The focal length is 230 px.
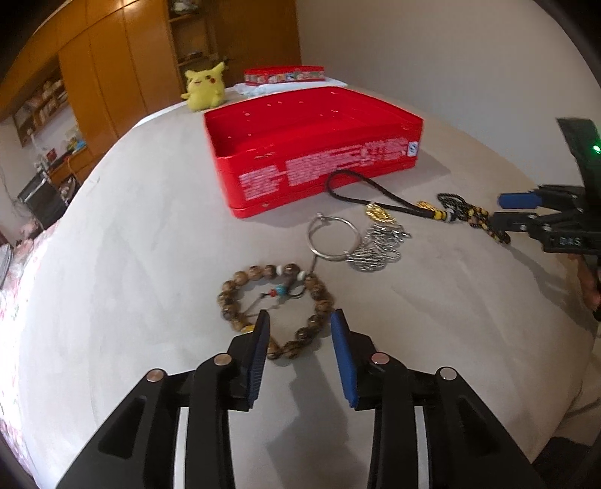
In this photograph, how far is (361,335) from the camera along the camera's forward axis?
8.8 cm

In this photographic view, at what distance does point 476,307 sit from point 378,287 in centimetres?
8.5

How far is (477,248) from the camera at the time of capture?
0.172 metres

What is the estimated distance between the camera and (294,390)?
0.389 ft

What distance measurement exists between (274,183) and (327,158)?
0.057 metres

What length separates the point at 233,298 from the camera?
0.522ft

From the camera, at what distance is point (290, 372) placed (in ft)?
0.414

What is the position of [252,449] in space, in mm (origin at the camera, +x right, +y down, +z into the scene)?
(-27, 110, 95)

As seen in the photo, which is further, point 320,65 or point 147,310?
point 320,65

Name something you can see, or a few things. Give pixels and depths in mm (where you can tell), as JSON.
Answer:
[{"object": "white cloth", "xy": [268, 90], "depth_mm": 586}, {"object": "empty red tin box", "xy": [312, 151], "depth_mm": 194}, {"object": "brown wooden bead bracelet", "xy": [276, 301]}, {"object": "yellow Pikachu plush", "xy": [205, 88], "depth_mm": 516}, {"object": "gold charm", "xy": [379, 214], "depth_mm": 201}]

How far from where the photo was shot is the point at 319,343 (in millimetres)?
137

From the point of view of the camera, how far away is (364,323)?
14.3 centimetres

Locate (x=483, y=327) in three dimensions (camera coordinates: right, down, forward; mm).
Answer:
(137, 54, 126)

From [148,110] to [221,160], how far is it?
7.079 ft

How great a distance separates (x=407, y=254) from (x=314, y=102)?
1.124 ft

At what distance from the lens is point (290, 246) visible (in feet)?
0.621

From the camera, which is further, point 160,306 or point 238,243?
point 238,243

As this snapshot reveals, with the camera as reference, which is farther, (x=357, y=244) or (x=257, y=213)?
(x=257, y=213)
